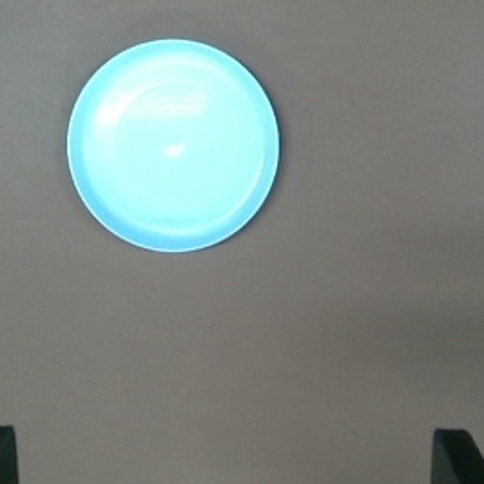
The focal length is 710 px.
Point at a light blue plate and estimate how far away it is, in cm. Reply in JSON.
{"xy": [173, 145], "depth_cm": 62.5}
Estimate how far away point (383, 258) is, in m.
0.637
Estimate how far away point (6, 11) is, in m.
0.625
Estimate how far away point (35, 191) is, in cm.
63.6
